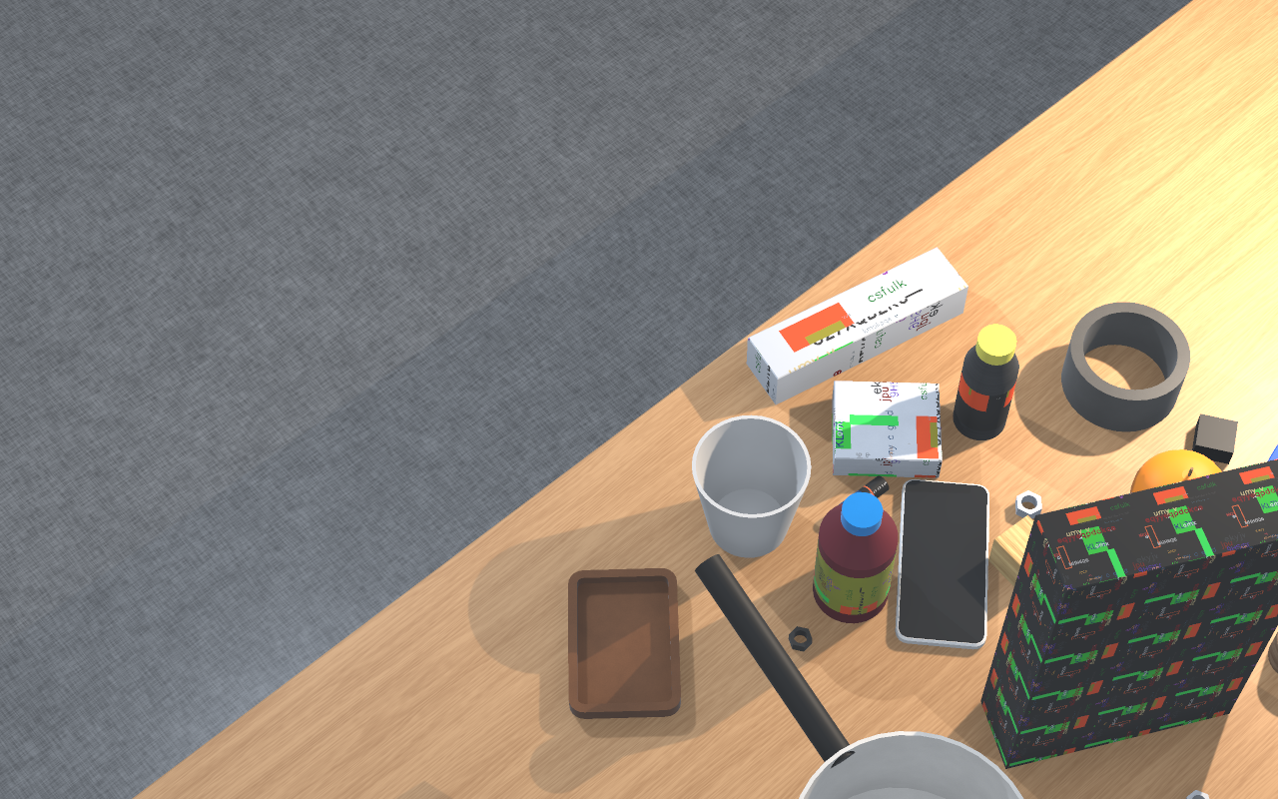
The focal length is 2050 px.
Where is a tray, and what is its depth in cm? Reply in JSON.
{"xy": [623, 643], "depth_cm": 158.5}
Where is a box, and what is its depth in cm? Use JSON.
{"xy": [1136, 614], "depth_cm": 134.3}
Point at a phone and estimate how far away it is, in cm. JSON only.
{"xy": [943, 564], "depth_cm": 161.1}
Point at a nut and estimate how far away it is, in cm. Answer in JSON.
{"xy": [800, 632], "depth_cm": 158.6}
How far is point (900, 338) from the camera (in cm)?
172.4
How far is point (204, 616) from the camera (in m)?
2.629
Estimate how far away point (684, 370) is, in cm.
281.8
